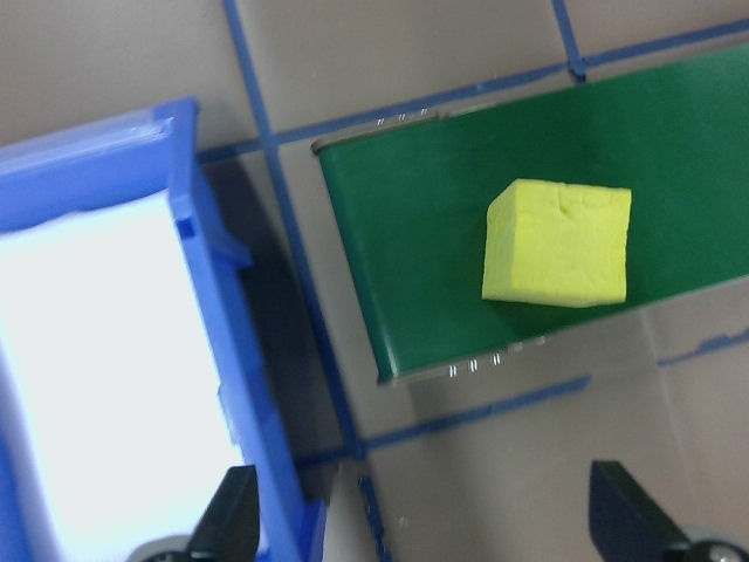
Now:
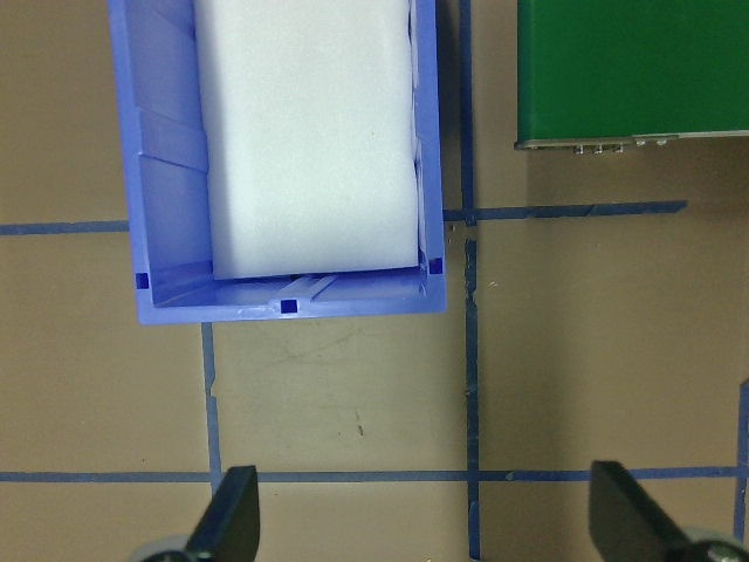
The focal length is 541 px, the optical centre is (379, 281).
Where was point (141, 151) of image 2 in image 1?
out of view
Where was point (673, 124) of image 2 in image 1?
[545, 323]
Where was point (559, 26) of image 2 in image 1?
[392, 245]
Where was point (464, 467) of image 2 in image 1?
out of view
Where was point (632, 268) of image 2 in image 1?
[553, 463]
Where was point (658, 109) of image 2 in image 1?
[524, 310]
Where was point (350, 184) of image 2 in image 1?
[199, 459]
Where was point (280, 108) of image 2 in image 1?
[95, 389]
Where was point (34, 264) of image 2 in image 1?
out of view
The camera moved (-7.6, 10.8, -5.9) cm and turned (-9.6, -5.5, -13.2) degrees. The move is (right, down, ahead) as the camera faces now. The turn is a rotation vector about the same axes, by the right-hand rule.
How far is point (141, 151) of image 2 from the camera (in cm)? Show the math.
In image 1: out of view, so can't triangulate
Depth by eye ≈ 34.5 cm
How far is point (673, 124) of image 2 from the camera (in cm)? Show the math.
In image 1: (545, 323)
Lens distortion: small
With the camera's turn undone = (545, 323) rotated by (9.6, 5.5, 13.2) degrees = (598, 277)
Parallax in y = 277 - 124 = 153 px
Pixels from centre = 277 - 281 = -4 px
Depth = (focal length * move down - pixels from centre * move ahead) / parallax = (541 * 10.8 - (-4) * (-5.9)) / 153 = (5842.8 - 23.6) / 153 = 5819.2 / 153 = 38.0 cm
